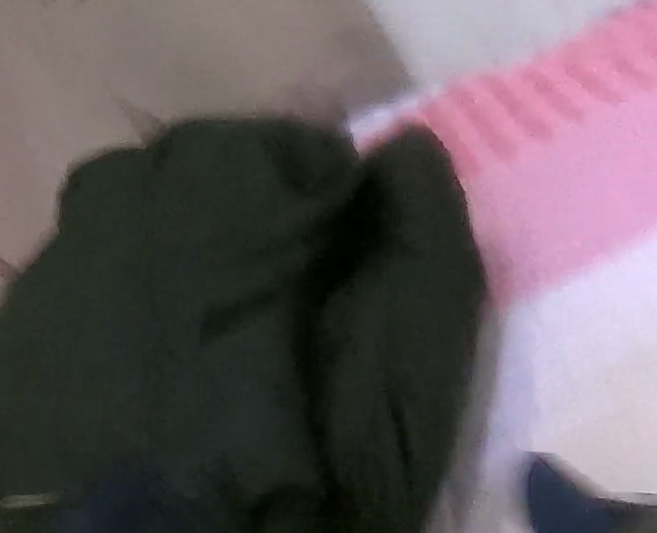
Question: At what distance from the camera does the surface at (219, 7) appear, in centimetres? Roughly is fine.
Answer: The camera is 53 cm from the surface at (219, 7).

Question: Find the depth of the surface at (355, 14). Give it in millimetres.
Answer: It's 536 mm away.

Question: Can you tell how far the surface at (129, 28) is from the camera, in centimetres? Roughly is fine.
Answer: It's roughly 53 cm from the lens.

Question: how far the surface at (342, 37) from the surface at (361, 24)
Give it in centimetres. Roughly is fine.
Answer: Just about 2 cm.

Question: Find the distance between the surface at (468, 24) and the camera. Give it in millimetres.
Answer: Around 541 mm.

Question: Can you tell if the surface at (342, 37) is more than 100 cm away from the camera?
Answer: No

